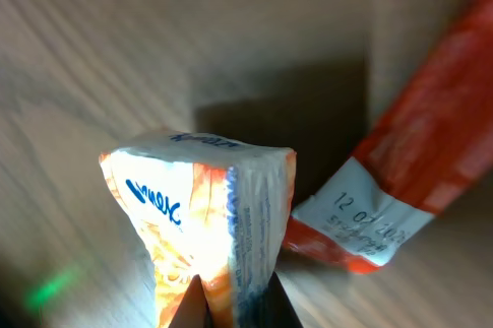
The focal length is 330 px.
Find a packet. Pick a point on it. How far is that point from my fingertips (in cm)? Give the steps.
Where the fingertips would meet: pixel (228, 302), depth ≈ 9.5 cm
Packet: pixel (478, 101), depth ≈ 7.4 cm
Ahead = object depth - fingertip depth = 7.4 - 9.5 = -2.1 cm
Right of the fingertips ≈ 5.7 cm
Down from the fingertips ≈ -5.3 cm
Total distance = √(ahead² + right² + down²) = √((-2.1)² + 5.7² + (-5.3)²) = 8.1 cm
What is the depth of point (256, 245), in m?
0.079
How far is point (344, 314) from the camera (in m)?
0.119
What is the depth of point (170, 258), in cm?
9.9
